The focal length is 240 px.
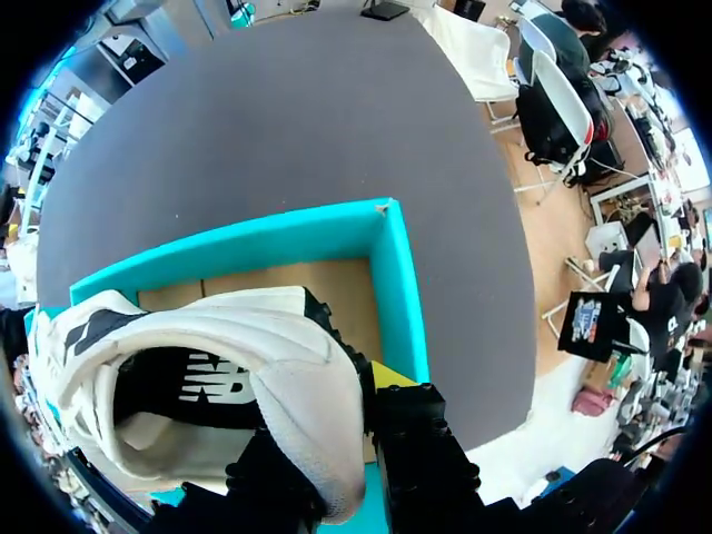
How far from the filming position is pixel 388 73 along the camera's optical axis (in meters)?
0.285

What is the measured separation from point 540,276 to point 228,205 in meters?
1.474

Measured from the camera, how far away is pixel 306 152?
0.893 ft

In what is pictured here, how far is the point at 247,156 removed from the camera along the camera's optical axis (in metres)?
0.270

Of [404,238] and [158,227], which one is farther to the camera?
[158,227]

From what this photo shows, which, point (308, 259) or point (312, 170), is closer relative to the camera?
point (308, 259)

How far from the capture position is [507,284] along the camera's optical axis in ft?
0.893

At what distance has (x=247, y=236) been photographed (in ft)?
0.426

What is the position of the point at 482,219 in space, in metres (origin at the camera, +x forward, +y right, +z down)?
(0.275, 0.171, -0.071)

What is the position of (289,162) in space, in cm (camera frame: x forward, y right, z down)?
(27.1, -8.2, -14.1)

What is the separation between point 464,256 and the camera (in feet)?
0.891

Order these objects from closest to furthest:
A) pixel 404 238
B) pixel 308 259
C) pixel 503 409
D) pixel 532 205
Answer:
pixel 404 238, pixel 308 259, pixel 503 409, pixel 532 205

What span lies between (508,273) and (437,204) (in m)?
0.138

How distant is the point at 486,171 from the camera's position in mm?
280

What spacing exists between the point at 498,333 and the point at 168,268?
38.7 cm

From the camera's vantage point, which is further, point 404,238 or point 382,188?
point 382,188

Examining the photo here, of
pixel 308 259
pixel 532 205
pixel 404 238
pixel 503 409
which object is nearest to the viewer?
pixel 404 238

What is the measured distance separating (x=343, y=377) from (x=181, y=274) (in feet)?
0.706

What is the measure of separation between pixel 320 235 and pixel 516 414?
40.1cm

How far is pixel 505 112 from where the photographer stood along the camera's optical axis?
1101 millimetres

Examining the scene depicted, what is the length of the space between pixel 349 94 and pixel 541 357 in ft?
5.183

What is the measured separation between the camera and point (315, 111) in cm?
27.7

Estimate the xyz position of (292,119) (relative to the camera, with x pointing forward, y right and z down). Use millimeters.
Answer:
(275, -88, -217)
